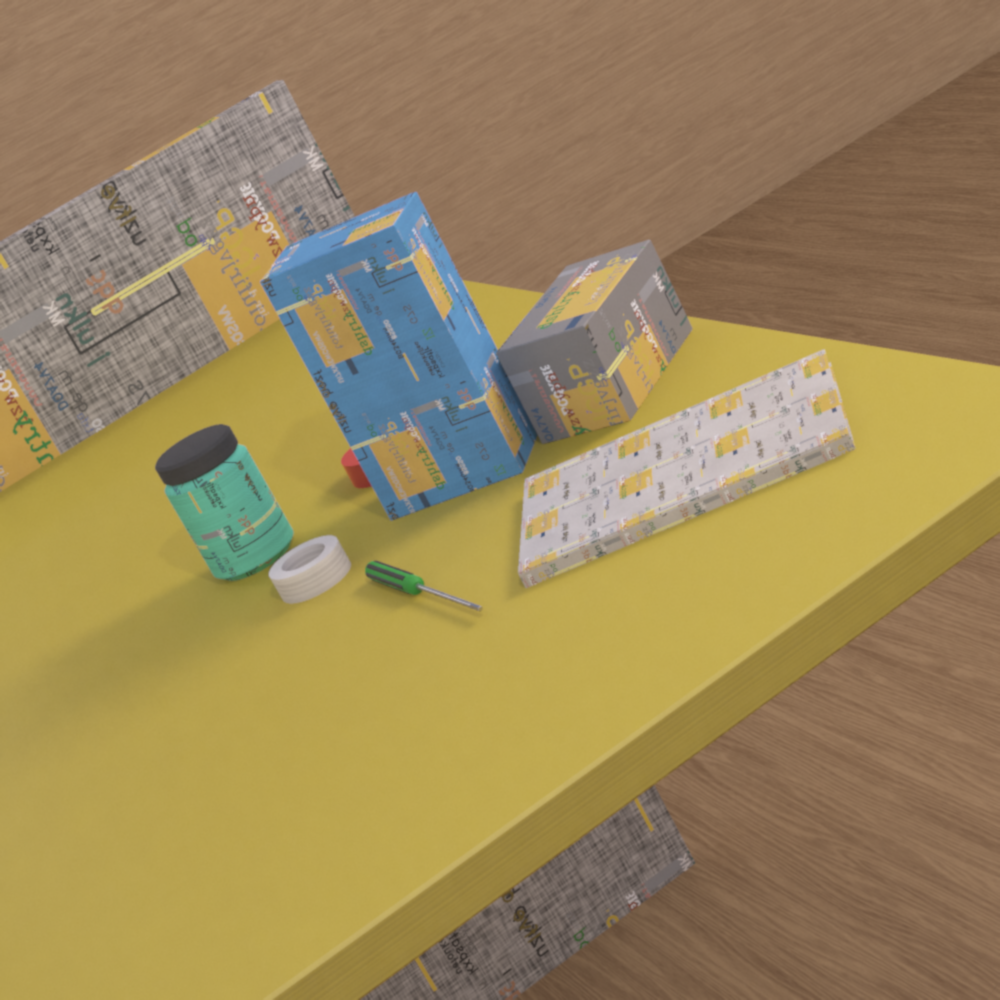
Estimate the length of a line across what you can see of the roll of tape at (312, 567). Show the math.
Actual span ≈ 5.0 cm
Edge pixels: (276, 588), (343, 550)
Span in the image = sqrt((343 - 276)^2 + (588 - 550)^2) = 77 px
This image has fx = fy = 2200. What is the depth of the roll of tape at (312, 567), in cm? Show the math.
Depth = focal length * actual span / span in the image = 2200 * 5.0 / 77 = 142.9 cm
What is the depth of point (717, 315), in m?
3.952
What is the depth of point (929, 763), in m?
2.364
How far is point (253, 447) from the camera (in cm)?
177.7
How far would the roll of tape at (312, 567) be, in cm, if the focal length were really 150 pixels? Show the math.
Depth = focal length * actual span / span in the image = 150 * 5.0 / 77 = 9.7 cm
